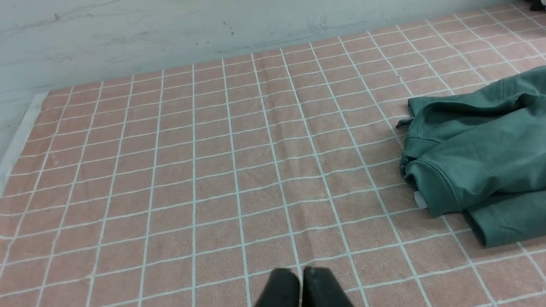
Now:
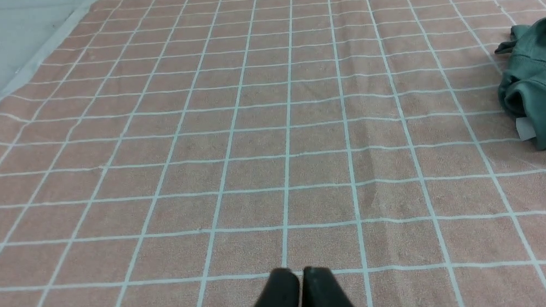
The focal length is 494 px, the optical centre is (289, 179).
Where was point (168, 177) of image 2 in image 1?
[147, 279]
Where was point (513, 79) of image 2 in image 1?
[409, 159]
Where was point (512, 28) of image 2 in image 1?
[409, 100]
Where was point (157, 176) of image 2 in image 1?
[138, 279]
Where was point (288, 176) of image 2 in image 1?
[246, 264]
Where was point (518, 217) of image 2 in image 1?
[421, 279]
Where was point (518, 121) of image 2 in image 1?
[415, 194]
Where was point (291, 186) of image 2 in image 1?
[249, 273]
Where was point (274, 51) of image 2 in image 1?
[218, 139]
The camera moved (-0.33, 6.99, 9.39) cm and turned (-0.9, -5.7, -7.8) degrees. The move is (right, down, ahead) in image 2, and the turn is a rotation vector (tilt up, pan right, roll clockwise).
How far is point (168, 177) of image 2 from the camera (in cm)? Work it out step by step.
In image 1: (147, 279)
Lens distortion: small
Corrected for the turn = (147, 279) rotated by (0.9, 5.7, 7.8) degrees = (188, 252)
Parallax in y = 252 - 177 = 75 px
Pixels from centre = 252 - 179 = 73 px
Depth = (focal length * move down - pixels from centre * move ahead) / parallax = (494 * 6.99 - 73 * 9.39) / 75 = (3453.06 - 685.47) / 75 = 2767.59 / 75 = 36.9 cm
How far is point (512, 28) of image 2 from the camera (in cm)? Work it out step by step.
In image 1: (409, 100)
Lens distortion: small
Corrected for the turn = (409, 100) rotated by (0.9, 5.7, 7.8) degrees = (473, 110)
Parallax in y = 110 - 28 = 82 px
Pixels from centre = 110 - 179 = -69 px
Depth = (focal length * move down - pixels from centre * move ahead) / parallax = (494 * 6.99 - (-69) * 9.39) / 82 = (3453.06 - (-647.91)) / 82 = 4100.97 / 82 = 50.0 cm
